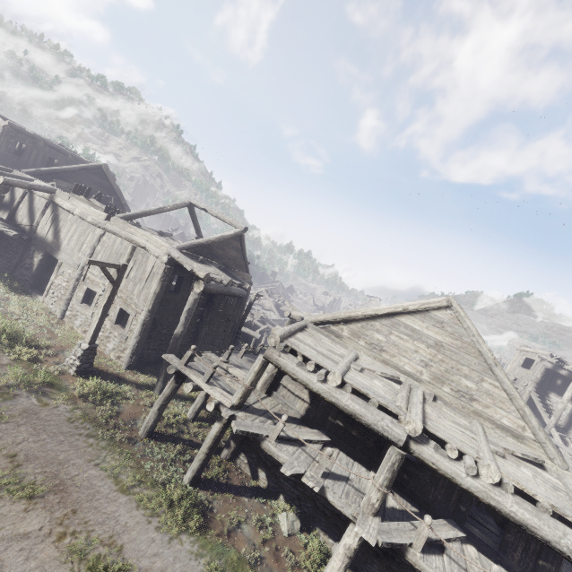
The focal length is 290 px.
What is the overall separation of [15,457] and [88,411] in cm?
255

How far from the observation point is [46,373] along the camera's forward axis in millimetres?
10638

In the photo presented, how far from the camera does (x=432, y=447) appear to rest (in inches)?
286

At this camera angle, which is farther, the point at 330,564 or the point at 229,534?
the point at 229,534

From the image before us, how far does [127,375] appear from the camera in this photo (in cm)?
1286

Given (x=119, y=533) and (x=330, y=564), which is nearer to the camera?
(x=119, y=533)

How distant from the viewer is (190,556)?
23.0 feet

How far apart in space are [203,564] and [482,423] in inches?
339

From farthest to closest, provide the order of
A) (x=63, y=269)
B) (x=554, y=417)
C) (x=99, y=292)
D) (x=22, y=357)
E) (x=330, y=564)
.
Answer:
1. (x=554, y=417)
2. (x=63, y=269)
3. (x=99, y=292)
4. (x=22, y=357)
5. (x=330, y=564)

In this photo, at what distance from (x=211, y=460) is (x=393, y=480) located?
6.48 m

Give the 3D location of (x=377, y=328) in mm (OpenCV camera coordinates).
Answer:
(3312, 1560, 10436)

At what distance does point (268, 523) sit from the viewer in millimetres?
9070

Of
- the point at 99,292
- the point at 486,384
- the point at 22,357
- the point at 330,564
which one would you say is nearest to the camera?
the point at 330,564

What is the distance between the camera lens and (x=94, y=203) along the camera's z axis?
16537mm

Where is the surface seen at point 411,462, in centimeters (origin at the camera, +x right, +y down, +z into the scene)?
(399, 559, 909)

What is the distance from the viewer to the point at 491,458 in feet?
22.9

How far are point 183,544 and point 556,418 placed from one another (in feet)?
91.4

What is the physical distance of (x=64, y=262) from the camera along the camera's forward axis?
15315 mm

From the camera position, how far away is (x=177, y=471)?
9.38 metres

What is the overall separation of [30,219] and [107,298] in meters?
10.5

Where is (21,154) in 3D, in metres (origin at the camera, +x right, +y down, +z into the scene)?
(-20.17, -9.98, 21.86)

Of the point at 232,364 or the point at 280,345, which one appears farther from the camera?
the point at 232,364

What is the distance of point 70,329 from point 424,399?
1596 cm
